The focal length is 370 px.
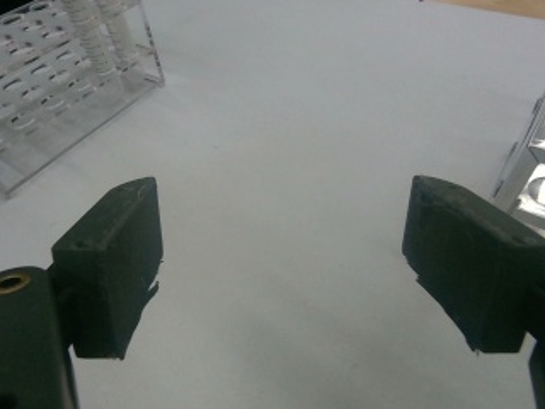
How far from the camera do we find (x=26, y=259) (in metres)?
0.20

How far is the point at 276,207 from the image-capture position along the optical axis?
0.709ft

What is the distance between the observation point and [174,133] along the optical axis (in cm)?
26.8

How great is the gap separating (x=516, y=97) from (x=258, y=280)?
228mm

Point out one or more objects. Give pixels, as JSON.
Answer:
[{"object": "clear rack", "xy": [24, 109]}]

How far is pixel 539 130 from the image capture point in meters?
0.14

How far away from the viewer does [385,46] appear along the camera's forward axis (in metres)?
0.33

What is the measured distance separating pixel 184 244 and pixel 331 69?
198mm

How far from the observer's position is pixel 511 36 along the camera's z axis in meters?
0.32

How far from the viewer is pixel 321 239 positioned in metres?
0.20

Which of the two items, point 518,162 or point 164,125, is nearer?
point 518,162

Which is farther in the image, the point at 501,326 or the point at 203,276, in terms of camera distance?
the point at 203,276

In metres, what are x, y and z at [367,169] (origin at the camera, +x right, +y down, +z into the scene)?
(0.058, -0.022, 0.231)

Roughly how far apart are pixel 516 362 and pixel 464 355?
0.066 feet

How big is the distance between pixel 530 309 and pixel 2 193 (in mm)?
281

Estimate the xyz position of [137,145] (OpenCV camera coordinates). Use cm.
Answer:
(-9.7, -4.2, 26.2)

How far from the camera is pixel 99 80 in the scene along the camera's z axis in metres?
0.27

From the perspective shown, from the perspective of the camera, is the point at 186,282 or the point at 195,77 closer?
the point at 186,282
